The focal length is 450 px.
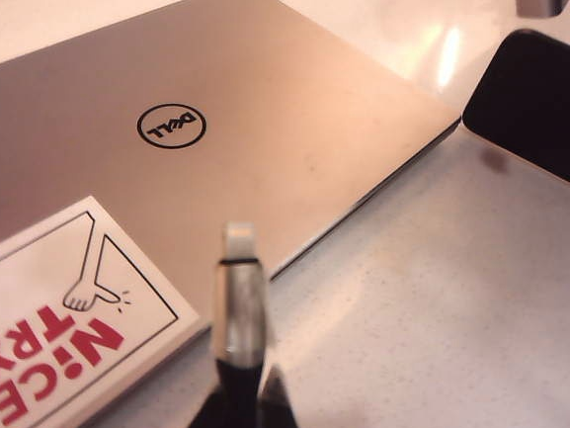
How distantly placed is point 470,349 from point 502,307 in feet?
0.112

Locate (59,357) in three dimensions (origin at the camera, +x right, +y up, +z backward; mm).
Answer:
(-92, -58, -187)

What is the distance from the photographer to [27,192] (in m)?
0.234

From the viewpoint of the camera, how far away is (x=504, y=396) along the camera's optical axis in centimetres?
21.9

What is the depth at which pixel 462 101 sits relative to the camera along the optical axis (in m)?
0.358

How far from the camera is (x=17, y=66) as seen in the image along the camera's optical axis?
0.957 feet

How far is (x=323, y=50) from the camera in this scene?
1.116 ft

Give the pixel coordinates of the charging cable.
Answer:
(240, 303)

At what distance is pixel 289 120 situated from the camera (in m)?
0.289

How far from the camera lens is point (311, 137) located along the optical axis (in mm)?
282

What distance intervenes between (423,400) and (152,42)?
28.8 cm

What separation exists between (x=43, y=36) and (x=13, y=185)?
17.4 cm

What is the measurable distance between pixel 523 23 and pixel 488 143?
8.10 inches

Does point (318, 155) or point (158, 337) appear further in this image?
point (318, 155)

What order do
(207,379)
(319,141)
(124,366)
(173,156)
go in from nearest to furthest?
(124,366), (207,379), (173,156), (319,141)

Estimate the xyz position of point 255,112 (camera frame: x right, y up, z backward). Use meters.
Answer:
(-0.019, 0.066, -0.290)

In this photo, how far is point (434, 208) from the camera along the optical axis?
0.287m

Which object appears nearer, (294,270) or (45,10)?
(294,270)
